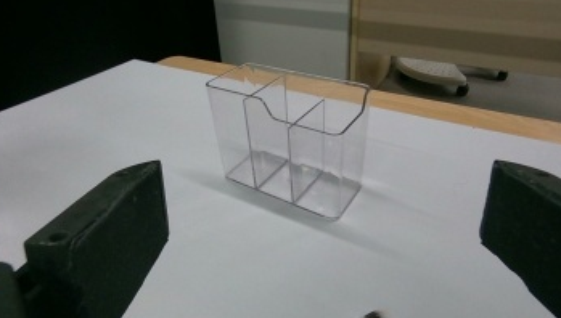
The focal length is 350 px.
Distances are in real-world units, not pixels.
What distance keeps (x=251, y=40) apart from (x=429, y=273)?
1.625m

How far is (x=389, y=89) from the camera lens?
6.139 ft

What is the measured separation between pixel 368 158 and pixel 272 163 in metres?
0.121

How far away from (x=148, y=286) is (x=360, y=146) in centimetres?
19.2

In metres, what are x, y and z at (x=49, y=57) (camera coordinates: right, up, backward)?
(-0.819, 0.362, -1.247)

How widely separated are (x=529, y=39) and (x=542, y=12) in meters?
0.090

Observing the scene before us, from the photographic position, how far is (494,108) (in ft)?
5.315

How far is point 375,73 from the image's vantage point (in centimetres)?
180.6

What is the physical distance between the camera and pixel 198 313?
232mm

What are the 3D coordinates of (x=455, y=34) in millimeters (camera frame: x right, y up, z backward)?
(652, 463, -1263)

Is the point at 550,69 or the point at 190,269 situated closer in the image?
the point at 190,269

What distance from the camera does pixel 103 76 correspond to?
614 mm

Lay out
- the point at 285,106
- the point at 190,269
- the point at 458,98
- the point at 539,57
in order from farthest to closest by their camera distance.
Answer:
the point at 458,98 > the point at 539,57 > the point at 285,106 > the point at 190,269

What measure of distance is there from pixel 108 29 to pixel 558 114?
1.979 m

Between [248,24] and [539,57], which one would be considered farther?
[248,24]

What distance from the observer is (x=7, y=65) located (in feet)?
3.756

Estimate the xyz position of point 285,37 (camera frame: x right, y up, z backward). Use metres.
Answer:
(0.024, 0.563, -1.609)

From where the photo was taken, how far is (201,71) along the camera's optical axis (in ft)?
2.146

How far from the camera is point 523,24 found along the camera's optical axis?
1137 millimetres

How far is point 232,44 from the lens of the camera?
69.53 inches

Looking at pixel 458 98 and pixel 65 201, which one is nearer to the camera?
pixel 65 201

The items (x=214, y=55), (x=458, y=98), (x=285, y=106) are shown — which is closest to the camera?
(x=285, y=106)

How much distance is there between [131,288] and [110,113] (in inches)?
18.62
